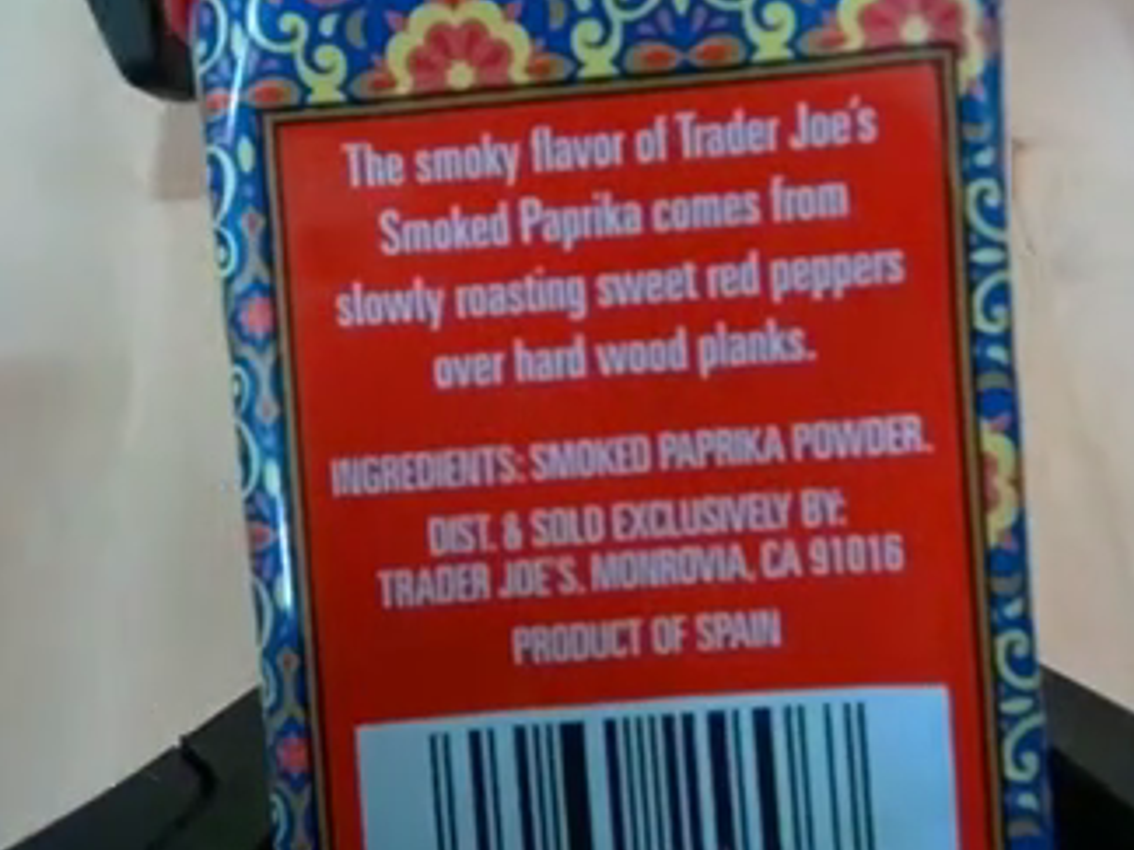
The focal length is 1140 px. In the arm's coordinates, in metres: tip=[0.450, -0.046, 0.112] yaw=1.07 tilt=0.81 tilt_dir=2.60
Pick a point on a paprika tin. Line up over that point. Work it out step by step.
Paprika tin: pixel (638, 404)
Spot straight below the gripper: (650, 646)
Gap right in the picture ≈ -0.007 m
Gap up in the picture ≈ -0.004 m
Picture right, in the arm's axes = (cos(yaw), sin(yaw)) = (cos(1.07), sin(1.07)) = (0.480, 0.877)
Picture up, in the arm's axes = (-sin(yaw), cos(yaw)) = (-0.877, 0.480)
Move = gap right × picture right + gap up × picture up = -0.007 × (0.480, 0.877) + (-0.004) × (-0.877, 0.480) = (0.000, -0.008) m
New position = tip + move = (0.450, -0.046) + (0.000, -0.008) = (0.450, -0.054) m
Distance to move = √(0.000² + (-0.008)²) = 0.008 m
Already lined up (within 0.02 m)? 0.008 < 0.02, so yes
